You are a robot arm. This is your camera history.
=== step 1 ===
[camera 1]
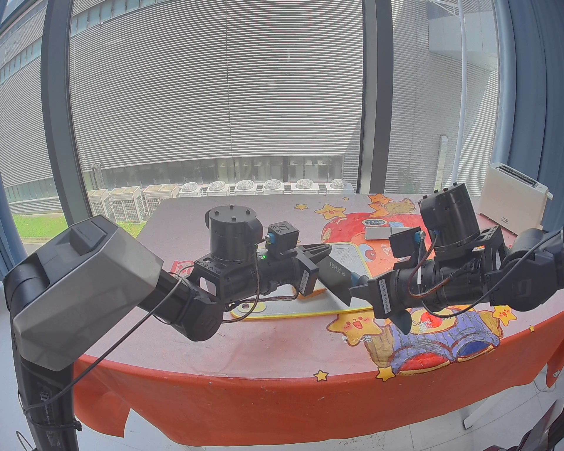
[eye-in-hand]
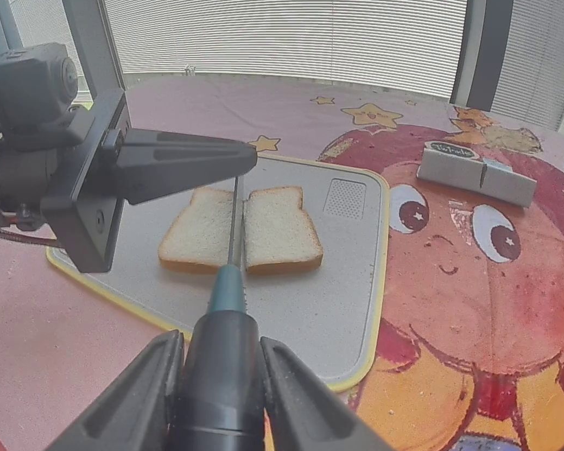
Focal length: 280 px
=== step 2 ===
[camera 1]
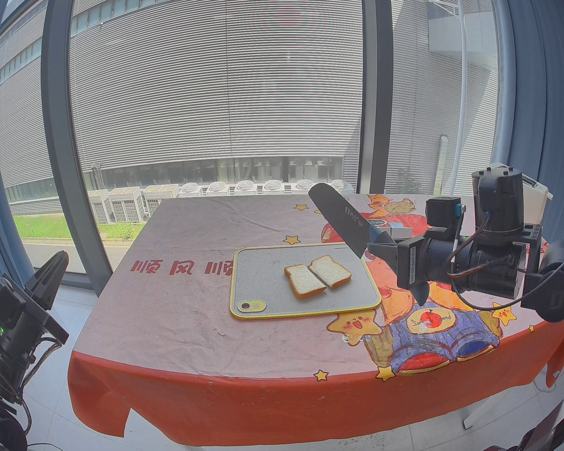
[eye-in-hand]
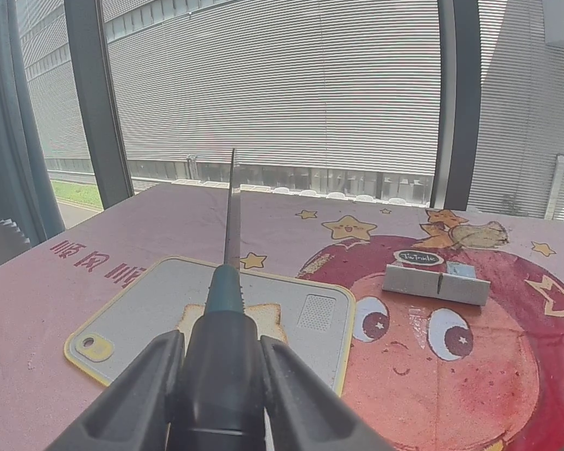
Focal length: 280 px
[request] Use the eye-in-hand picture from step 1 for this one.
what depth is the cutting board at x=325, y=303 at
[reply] 6.7 inches.
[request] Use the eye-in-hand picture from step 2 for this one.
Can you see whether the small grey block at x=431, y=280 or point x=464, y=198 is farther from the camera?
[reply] Point x=464, y=198.
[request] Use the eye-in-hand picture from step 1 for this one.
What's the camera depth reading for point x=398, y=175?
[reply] 10.6 inches.
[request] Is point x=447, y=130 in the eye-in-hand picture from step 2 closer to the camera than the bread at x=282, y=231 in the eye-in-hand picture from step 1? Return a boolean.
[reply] False
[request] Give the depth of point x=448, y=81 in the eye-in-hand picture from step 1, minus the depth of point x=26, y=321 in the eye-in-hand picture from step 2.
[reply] 18.0 inches.
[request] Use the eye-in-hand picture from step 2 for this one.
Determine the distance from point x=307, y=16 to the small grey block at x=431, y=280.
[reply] 32.1 inches.
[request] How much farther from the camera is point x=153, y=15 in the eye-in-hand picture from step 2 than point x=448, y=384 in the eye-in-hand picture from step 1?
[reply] 28.7 inches.
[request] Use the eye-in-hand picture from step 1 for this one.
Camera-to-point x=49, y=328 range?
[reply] 5.7 inches.
